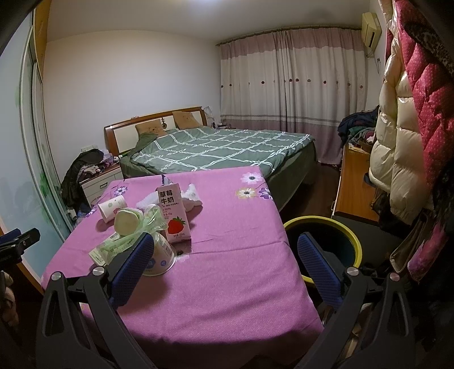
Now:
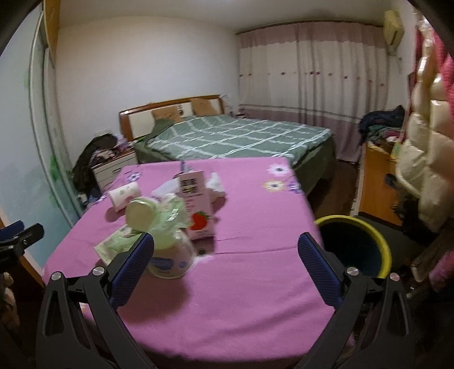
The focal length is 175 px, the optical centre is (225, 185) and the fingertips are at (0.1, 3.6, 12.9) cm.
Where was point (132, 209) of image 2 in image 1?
[120, 218]
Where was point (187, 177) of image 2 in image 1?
[164, 189]
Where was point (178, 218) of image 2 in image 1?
[155, 222]
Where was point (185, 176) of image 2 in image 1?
[163, 189]
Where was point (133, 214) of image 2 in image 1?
[121, 222]
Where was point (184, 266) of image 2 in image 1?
[165, 265]
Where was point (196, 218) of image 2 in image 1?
[172, 223]
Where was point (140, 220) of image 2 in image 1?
[126, 227]
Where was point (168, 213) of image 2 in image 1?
[149, 219]
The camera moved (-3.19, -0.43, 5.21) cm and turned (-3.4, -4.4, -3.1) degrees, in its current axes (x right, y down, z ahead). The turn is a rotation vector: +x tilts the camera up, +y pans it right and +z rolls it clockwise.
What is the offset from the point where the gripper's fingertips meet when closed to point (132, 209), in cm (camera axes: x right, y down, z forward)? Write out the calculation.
Same point in image 1: (120, 218)
Lens distortion: too large to triangulate
Estimated depth ≈ 25.8 cm
Right of the camera ≈ -15.4 cm
Down from the camera ≈ 3.9 cm
Offset = (right, down, depth) - fingertips = (-15.4, 3.9, 25.8) - (0.1, 3.6, 12.9) = (-15.5, 0.3, 12.9) cm
Between the fingers? no
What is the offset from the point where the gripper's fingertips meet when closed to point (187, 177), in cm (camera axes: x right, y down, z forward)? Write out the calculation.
Same point in image 1: (164, 189)
Lens distortion: small
With the camera's turn undone = (164, 189) rotated by (3.4, 4.4, 3.1) degrees = (179, 176)
Shift in x = 179 - 187 = -8 px, too small to triangulate
Estimated depth ≈ 32.6 cm
Right of the camera ≈ -7.2 cm
Down from the camera ≈ -1.6 cm
Offset = (right, down, depth) - fingertips = (-7.2, -1.6, 32.6) - (0.1, 3.6, 12.9) = (-7.3, -5.2, 19.7) cm
Between the fingers? no
